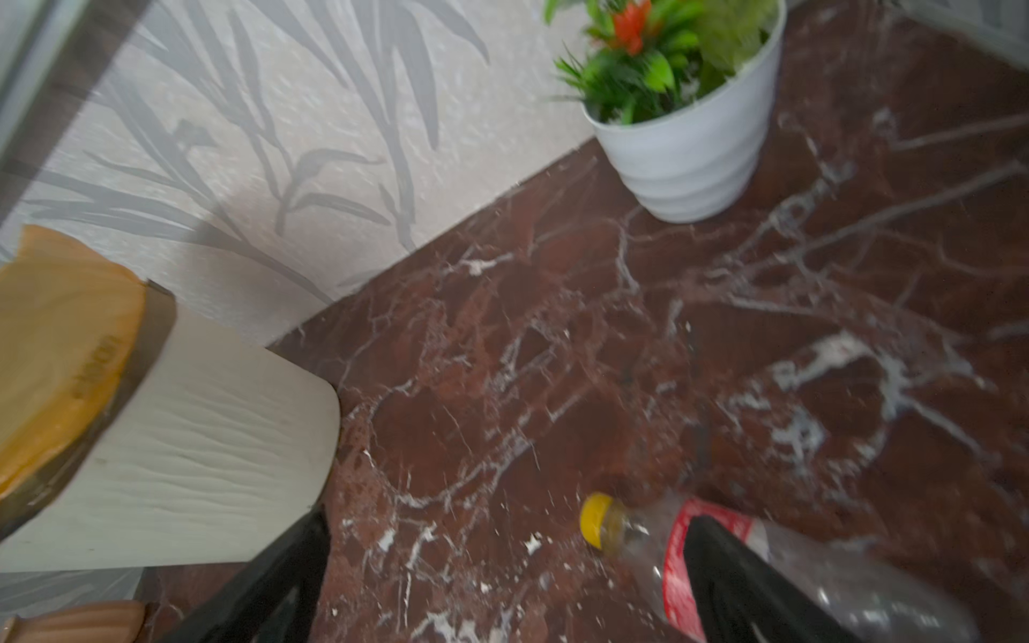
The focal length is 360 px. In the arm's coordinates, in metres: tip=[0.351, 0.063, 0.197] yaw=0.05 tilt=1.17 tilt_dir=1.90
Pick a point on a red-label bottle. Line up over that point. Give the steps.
Red-label bottle: at (791, 561)
Going straight down, the gripper lands at: (642, 563)
Gap right in the image ≈ 0.065 m
Gap up in the image ≈ -0.002 m
Image right, in the arm's axes = (cos(yaw), sin(yaw)) = (cos(0.05), sin(0.05)) = (0.999, 0.050)
Image up, in the arm's axes = (-sin(yaw), cos(yaw)) = (-0.050, 0.999)
Move = gap right × image right + gap up × image up = 0.065 × (0.999, 0.050) + (-0.002) × (-0.050, 0.999) = (0.065, 0.001) m
Goal = tip + move = (0.351, 0.063) + (0.065, 0.001) = (0.416, 0.064) m
Length of the move = √(0.065² + 0.001²) = 0.065 m
Lined up before the move (within 0.02 m)? 0.065 ≥ 0.02, so no
